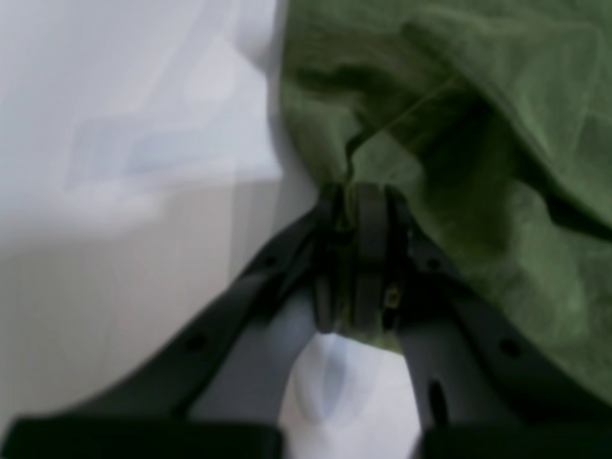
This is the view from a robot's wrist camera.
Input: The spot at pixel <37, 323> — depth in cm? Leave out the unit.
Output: 11.0
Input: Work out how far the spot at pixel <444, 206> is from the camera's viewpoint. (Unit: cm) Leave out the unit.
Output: 12.3
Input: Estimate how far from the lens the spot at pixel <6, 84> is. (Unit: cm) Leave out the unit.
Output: 13.1
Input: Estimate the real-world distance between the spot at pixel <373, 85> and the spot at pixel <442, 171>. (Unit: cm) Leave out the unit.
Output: 4.1
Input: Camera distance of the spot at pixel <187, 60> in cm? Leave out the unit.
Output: 13.3
